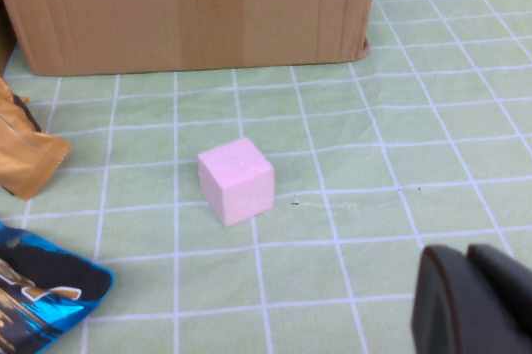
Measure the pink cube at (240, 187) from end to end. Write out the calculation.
Actual size: about 4.9 cm
Edges: (224, 144), (251, 216)
Size in the image = sqrt((251 - 224)^2 + (216 - 144)^2) = 77 px
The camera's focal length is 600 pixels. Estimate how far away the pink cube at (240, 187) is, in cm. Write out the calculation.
Depth = focal length * actual size / size in the image = 600 * 4.9 / 77 = 38.2 cm
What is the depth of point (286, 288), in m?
0.35
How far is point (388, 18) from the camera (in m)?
0.58
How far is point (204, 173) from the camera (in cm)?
38.3
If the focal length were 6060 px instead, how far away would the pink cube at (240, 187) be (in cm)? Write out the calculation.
Depth = focal length * actual size / size in the image = 6060 * 4.9 / 77 = 385.6 cm
